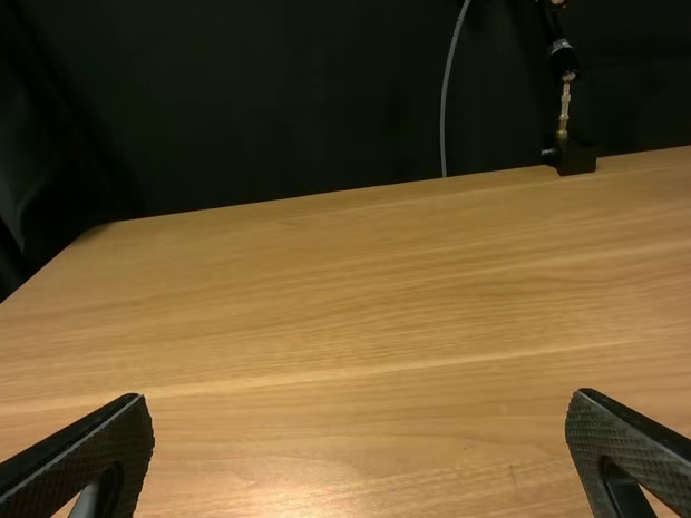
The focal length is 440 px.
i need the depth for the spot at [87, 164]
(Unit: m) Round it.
About 0.65m from the camera.
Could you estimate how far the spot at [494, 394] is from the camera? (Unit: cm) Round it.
Its depth is about 28cm.
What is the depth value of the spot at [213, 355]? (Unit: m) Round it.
0.35m.
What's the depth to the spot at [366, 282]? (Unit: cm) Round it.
41cm.
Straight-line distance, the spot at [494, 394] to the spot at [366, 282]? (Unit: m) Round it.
I get 0.17m.
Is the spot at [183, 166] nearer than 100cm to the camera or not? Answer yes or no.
Yes
